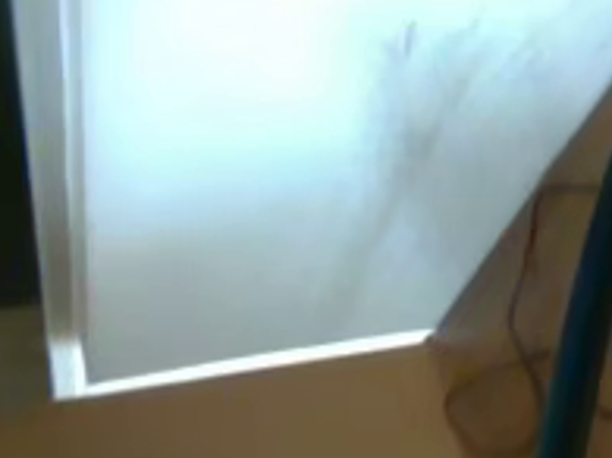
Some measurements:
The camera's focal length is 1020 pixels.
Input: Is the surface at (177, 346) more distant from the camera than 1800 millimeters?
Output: no
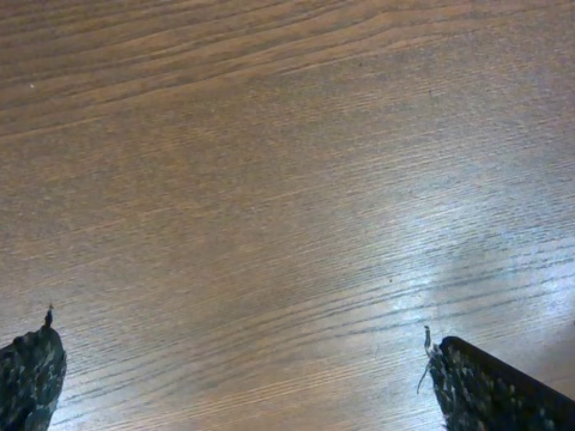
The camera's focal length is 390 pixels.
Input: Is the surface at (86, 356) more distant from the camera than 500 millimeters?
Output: no
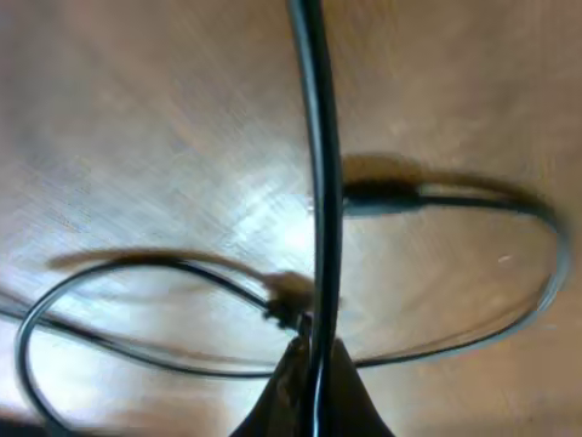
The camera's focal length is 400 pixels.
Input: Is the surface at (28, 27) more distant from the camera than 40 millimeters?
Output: yes
